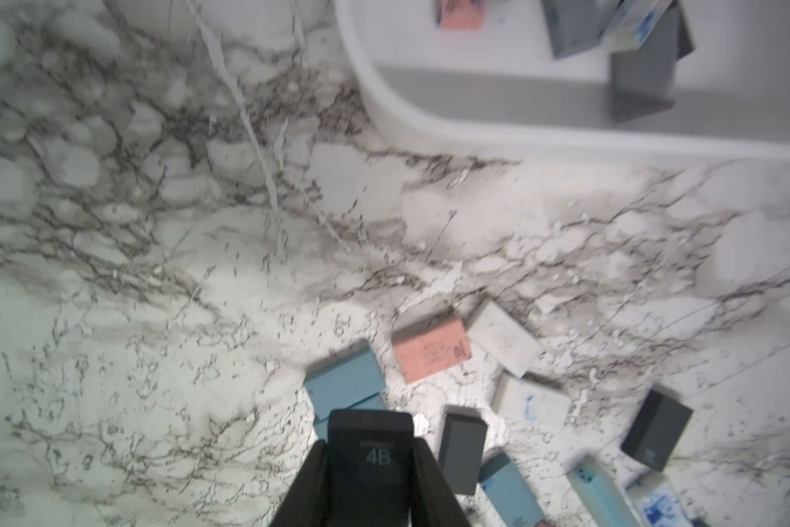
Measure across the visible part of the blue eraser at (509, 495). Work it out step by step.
Real size ≈ 2.4 cm
Edges: (494, 506), (526, 485)
Size in pixels = √((526 − 494)² + (506 − 485)²) = 38 px
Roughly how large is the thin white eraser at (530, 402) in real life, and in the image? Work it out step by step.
Real size ≈ 4.7 cm
Edges: (496, 392), (566, 414)
Size in pixels = √((566 − 496)² + (414 − 392)²) = 73 px
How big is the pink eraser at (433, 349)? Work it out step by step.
Real size ≈ 4.1 cm
Edges: (399, 363), (466, 336)
Size in pixels = √((466 − 399)² + (363 − 336)²) = 72 px
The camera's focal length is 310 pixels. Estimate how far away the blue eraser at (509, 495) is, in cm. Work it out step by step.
Distance = focal length × real size ÷ size in pixels = 310 × 2.4 ÷ 38 = 19.6 cm
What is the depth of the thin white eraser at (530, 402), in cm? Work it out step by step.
Distance = focal length × real size ÷ size in pixels = 310 × 4.7 ÷ 73 = 20.0 cm
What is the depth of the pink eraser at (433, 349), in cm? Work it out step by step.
Distance = focal length × real size ÷ size in pixels = 310 × 4.1 ÷ 72 = 17.7 cm
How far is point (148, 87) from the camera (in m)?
0.162
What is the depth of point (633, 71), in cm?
17.1
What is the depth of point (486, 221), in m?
0.180
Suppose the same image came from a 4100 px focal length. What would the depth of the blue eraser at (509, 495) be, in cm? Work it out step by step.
Distance = focal length × real size ÷ size in pixels = 4100 × 2.4 ÷ 38 = 258.9 cm
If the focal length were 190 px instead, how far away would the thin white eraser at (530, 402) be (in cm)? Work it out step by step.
Distance = focal length × real size ÷ size in pixels = 190 × 4.7 ÷ 73 = 12.2 cm
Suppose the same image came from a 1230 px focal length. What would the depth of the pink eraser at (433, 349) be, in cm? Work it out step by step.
Distance = focal length × real size ÷ size in pixels = 1230 × 4.1 ÷ 72 = 70.0 cm
